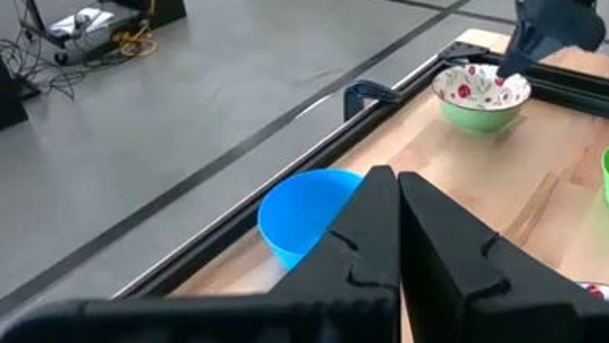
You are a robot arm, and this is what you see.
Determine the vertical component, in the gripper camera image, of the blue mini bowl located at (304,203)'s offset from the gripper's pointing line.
21.9 cm down

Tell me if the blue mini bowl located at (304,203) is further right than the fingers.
no

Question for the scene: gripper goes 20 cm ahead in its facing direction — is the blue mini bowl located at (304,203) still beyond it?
yes

